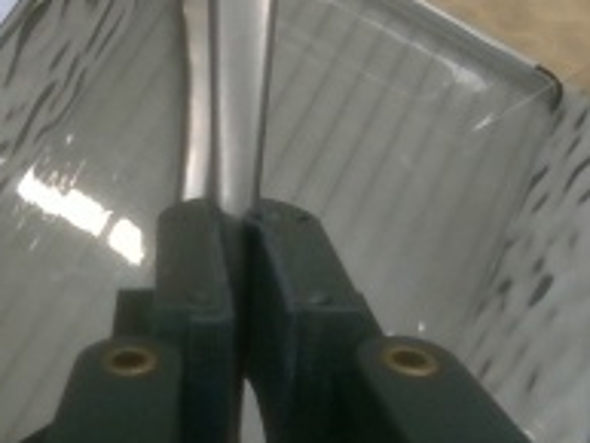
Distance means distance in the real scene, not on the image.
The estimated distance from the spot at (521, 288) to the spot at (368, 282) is 4 cm.
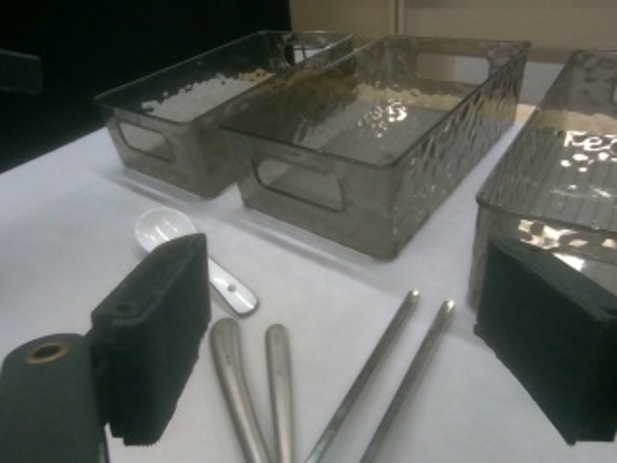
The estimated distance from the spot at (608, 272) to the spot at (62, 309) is 33 cm.
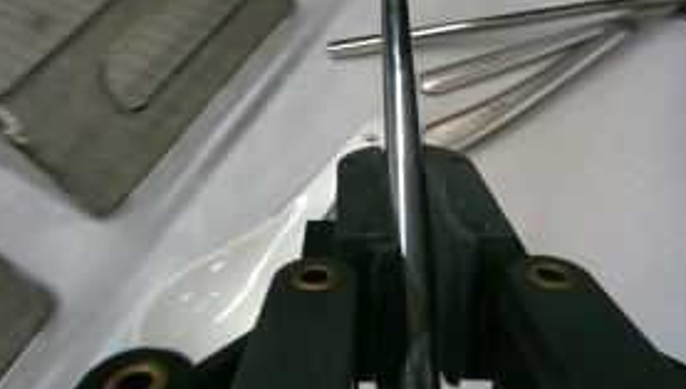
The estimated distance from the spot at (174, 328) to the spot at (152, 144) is 8 cm.
